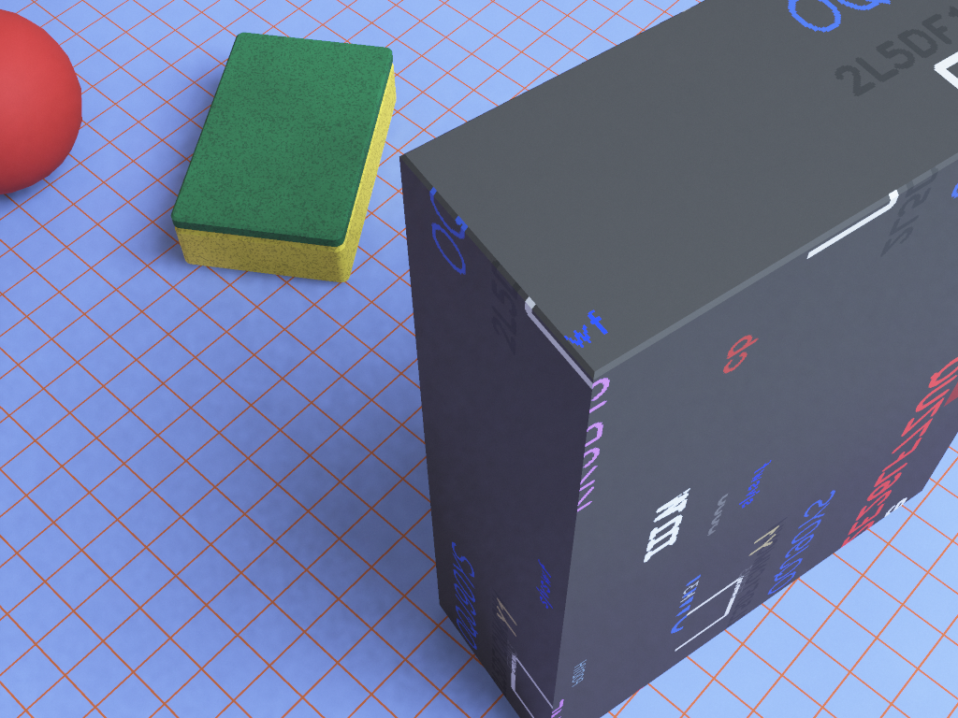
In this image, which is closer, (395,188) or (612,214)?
(612,214)

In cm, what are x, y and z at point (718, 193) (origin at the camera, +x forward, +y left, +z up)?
(23.0, -4.3, 3.0)

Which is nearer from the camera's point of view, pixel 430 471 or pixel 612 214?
pixel 612 214

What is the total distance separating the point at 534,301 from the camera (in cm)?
21.8

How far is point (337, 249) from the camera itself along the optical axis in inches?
18.50

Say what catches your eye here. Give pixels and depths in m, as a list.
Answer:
- sponge [287, 158]: 0.484 m

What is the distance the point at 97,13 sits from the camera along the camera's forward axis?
569 mm

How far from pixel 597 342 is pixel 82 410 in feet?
0.964

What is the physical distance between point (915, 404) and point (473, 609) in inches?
5.36

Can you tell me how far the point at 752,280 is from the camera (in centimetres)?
22.0

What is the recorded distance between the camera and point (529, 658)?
34.7 centimetres

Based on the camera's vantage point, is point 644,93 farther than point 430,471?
No

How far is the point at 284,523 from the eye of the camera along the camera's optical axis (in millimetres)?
434

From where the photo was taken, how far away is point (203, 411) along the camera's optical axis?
45.8 cm

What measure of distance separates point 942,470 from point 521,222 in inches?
10.65

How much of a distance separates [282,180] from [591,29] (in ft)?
0.545

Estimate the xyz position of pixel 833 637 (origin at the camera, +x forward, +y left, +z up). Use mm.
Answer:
(411, -113, -88)

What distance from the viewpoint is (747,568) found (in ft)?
1.213
